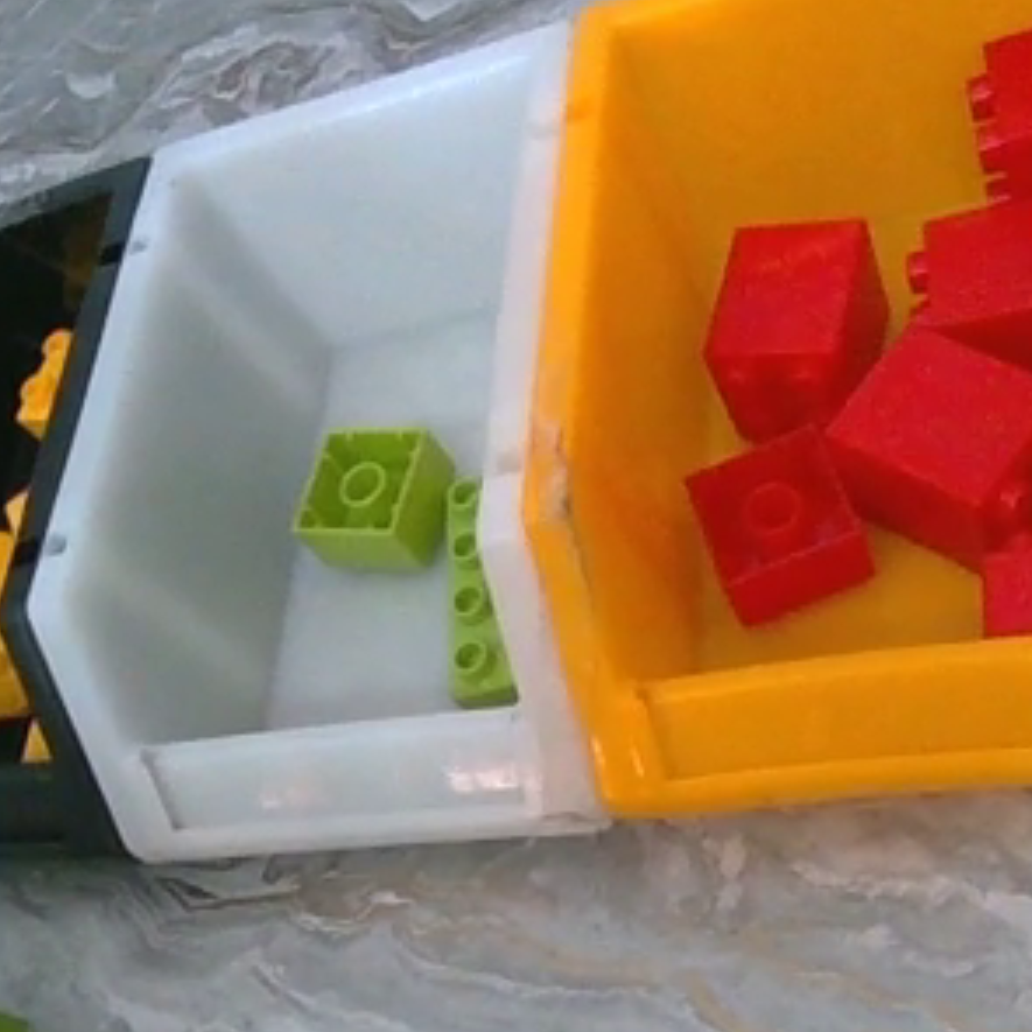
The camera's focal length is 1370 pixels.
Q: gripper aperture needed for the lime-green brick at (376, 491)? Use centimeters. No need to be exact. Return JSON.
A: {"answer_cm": 4}
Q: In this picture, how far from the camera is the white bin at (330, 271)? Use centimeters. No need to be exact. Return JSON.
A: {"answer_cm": 38}
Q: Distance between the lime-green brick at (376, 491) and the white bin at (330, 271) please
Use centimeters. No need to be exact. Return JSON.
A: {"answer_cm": 7}
